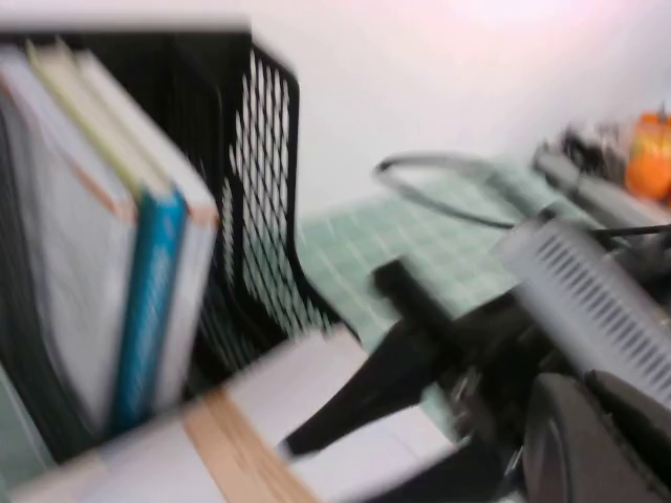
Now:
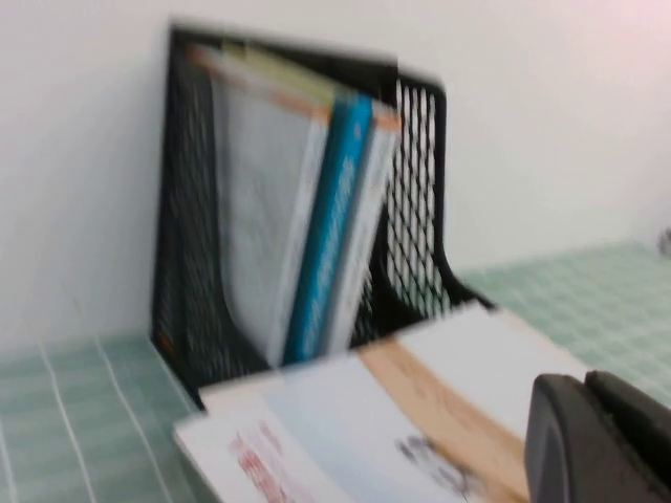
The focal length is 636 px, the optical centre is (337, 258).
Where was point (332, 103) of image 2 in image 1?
[140, 193]
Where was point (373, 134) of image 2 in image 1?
[188, 226]
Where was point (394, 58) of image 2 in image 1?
[247, 23]
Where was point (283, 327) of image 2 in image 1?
[106, 387]
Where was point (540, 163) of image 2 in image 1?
[415, 105]
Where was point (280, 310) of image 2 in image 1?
[101, 376]
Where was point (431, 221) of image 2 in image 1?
[284, 213]
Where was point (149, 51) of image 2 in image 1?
out of view
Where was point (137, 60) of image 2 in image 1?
out of view
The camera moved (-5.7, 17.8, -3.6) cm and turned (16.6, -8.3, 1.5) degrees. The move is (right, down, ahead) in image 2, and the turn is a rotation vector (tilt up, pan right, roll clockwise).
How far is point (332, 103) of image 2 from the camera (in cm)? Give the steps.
Same point in image 1: (140, 193)
Lens distortion: small
With the camera's turn undone = (140, 193) rotated by (-16.6, 8.3, -1.5) degrees = (237, 382)
Shift in y = 382 - 103 = 279 px
Pixels from centre = 382 - 258 = 124 px
Depth = (focal length * move down - pixels from centre * move ahead) / shift = (636 * 17.8 - 124 * (-3.6)) / 279 = (11320.8 - (-446.4)) / 279 = 11767.2 / 279 = 42.2 cm
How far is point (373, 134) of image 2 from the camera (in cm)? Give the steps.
Same point in image 1: (188, 226)
Lens distortion: small
With the camera's turn undone = (188, 226) rotated by (-16.6, 8.3, -1.5) degrees = (282, 415)
Shift in y = 415 - 134 = 281 px
Pixels from centre = 415 - 258 = 157 px
Depth = (focal length * move down - pixels from centre * move ahead) / shift = (636 * 17.8 - 157 * (-3.6)) / 281 = (11320.8 - (-565.2)) / 281 = 11886 / 281 = 42.3 cm
